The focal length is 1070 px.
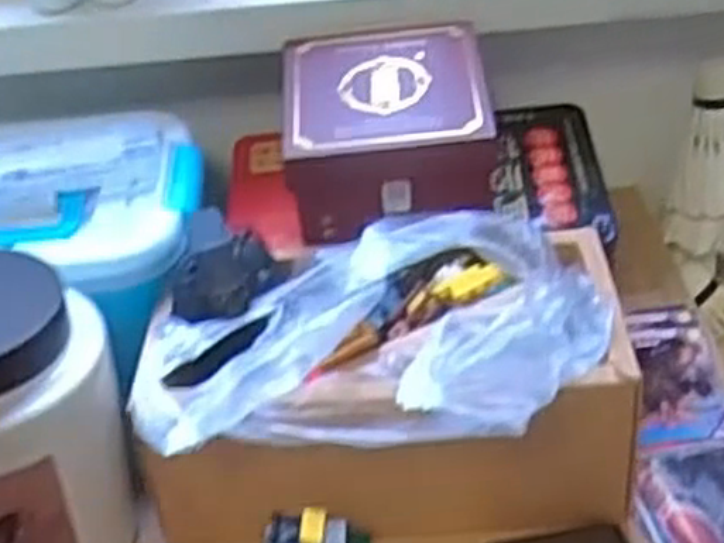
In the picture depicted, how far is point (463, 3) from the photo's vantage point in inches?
24.91

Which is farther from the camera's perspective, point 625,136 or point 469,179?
point 625,136

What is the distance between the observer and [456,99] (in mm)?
520

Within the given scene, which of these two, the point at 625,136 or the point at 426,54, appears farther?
the point at 625,136

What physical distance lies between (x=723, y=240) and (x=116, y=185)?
35.1cm

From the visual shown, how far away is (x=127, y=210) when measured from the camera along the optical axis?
1.713 feet

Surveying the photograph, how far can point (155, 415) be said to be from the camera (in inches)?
15.60

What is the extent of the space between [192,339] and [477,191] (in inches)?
6.59

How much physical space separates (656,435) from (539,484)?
0.262 feet

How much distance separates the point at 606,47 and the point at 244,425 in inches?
14.07

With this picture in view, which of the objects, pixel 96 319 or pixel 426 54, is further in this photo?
pixel 426 54

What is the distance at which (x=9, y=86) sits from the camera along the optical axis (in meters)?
0.69

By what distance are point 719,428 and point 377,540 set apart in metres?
0.17

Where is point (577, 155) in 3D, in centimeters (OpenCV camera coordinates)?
(11.6, -6.2, 58.0)

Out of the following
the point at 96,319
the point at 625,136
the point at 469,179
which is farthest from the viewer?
the point at 625,136

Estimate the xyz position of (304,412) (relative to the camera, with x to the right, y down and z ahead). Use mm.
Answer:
(-24, 58, 432)

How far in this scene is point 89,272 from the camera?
47.1 cm

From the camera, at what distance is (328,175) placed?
51.8 cm

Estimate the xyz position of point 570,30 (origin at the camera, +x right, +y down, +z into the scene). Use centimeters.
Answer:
(12.4, -14.3, 64.3)

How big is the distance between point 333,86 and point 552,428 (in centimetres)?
20.2

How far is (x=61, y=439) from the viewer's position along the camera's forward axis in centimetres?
41.7

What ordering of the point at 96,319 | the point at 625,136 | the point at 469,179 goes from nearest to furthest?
the point at 96,319 → the point at 469,179 → the point at 625,136

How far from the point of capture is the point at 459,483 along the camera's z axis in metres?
0.48
